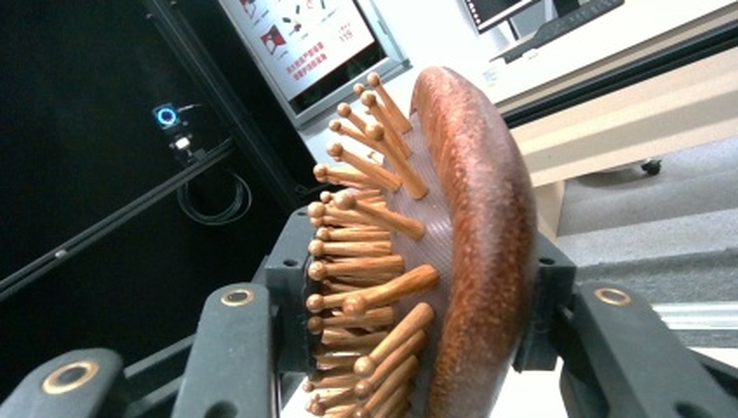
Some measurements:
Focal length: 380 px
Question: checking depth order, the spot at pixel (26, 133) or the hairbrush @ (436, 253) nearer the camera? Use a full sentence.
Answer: When the spot at pixel (26, 133) and the hairbrush @ (436, 253) are compared by distance to the camera, the closer is the hairbrush @ (436, 253).

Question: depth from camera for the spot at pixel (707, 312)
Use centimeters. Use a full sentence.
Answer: In this image, the depth of the spot at pixel (707, 312) is roughly 99.7 cm.

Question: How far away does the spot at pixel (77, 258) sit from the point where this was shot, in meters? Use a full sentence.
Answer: The depth of the spot at pixel (77, 258) is 1.097 m.

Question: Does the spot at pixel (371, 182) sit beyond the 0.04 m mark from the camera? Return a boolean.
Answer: True

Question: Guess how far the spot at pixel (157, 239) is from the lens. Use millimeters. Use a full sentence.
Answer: Looking through the camera, the spot at pixel (157, 239) is about 1284 mm away.

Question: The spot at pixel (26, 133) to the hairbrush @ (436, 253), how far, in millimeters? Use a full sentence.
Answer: Going straight from the spot at pixel (26, 133) to the hairbrush @ (436, 253) covers 1410 mm.

